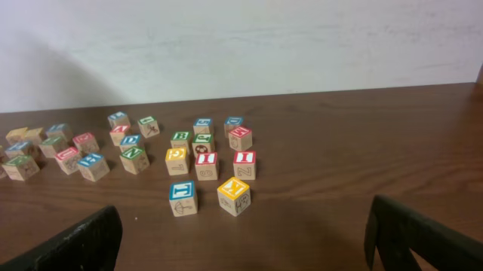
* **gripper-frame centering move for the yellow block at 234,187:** left: 0.3 inches; down: 4.6 inches
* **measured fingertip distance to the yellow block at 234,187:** 8.3 inches
